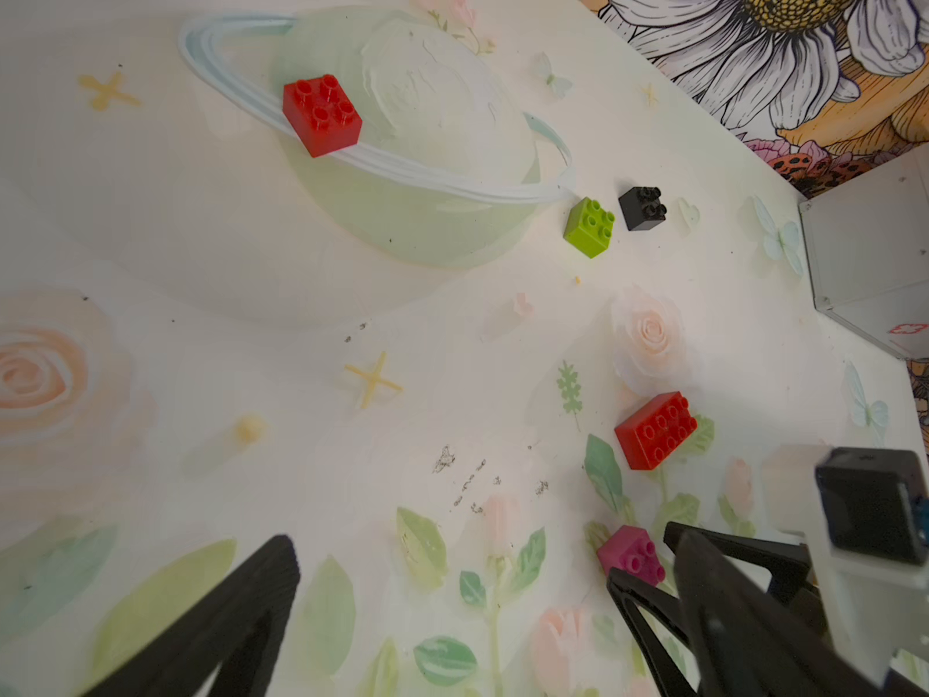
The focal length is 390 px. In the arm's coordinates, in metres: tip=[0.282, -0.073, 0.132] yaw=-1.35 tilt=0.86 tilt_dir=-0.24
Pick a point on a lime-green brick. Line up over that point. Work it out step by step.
Lime-green brick: pixel (589, 230)
Spot straight below the gripper: (377, 504)
Error right in the image ≈ 0.150 m
Error up in the image ≈ 0.184 m
Image right, in the arm's axes = (cos(yaw), sin(yaw)) = (cos(-1.35), sin(-1.35)) = (0.219, -0.976)
Image up, in the arm's axes = (-sin(yaw), cos(yaw)) = (0.976, 0.219)
Move = error right · image right + error up · image up = 0.150 · (0.219, -0.976) + 0.184 · (0.976, 0.219) = (0.212, -0.106) m
Target = tip + move = (0.282, -0.073) + (0.212, -0.106) = (0.494, -0.179) m
Distance to move = √(0.212² + (-0.106)²) = 0.237 m
Lined up before the move (within 0.02 m)? 0.237 ≥ 0.02, so no
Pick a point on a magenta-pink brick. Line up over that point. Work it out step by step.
Magenta-pink brick: pixel (627, 553)
Spot straight below the gripper: (377, 504)
Error right in the image ≈ 0.159 m
Error up in the image ≈ -0.035 m
Image right, in the arm's axes = (cos(yaw), sin(yaw)) = (cos(-1.35), sin(-1.35)) = (0.219, -0.976)
Image up, in the arm's axes = (-sin(yaw), cos(yaw)) = (0.976, 0.219)
Move = error right · image right + error up · image up = 0.159 · (0.219, -0.976) + (-0.035) · (0.976, 0.219) = (0.001, -0.163) m
Target = tip + move = (0.282, -0.073) + (0.001, -0.163) = (0.283, -0.236) m
Distance to move = √(0.001² + (-0.163)²) = 0.163 m
Lined up before the move (within 0.02 m)? 0.163 ≥ 0.02, so no
